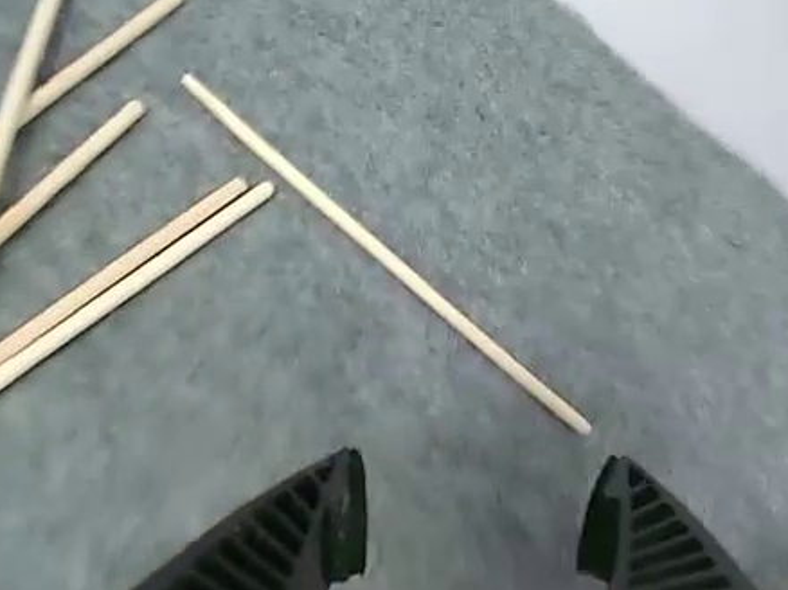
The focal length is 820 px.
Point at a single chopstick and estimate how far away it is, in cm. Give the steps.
Location: (382, 252)
Edge pixels: (181, 77), (589, 434)
Span in the image = √((589 - 181)² + (434 - 77)²) = 542 px
Real span ≈ 21.3 cm
Distance = focal length × real span / span in the image = 820 × 21.3 / 542 = 32.2 cm
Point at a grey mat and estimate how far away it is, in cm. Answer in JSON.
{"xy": [112, 450], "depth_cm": 27.3}
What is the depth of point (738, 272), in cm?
38.3
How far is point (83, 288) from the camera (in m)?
0.28
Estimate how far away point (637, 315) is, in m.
0.36
